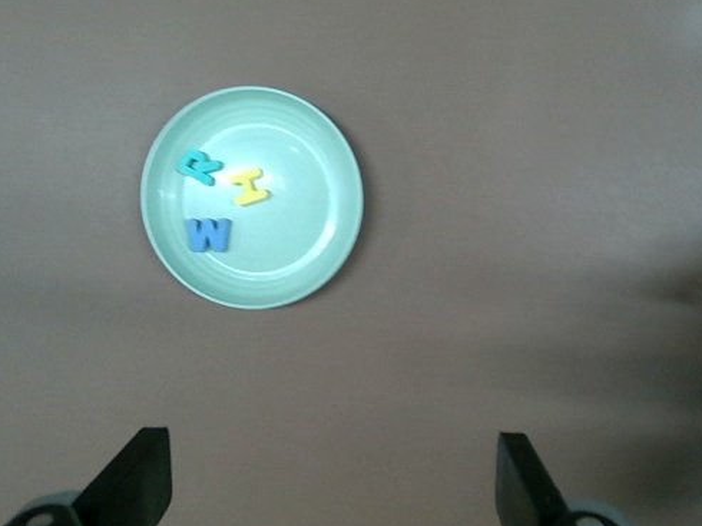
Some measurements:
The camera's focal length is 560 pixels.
[INFO] sensor-to-spot at x=315, y=85 distance: 0.516m
[INFO] sensor-to-mint plate located at x=308, y=214 distance: 0.519m
[INFO] sensor-to-spot at x=224, y=440 distance: 0.549m
[INFO] sensor-to-spot at x=262, y=109 distance: 0.508m
[INFO] sensor-to-spot at x=29, y=397 distance: 0.554m
[INFO] sensor-to-spot at x=431, y=277 distance: 0.526m
[INFO] d(the spot at x=29, y=397, the mint plate located at x=308, y=214): 0.330m
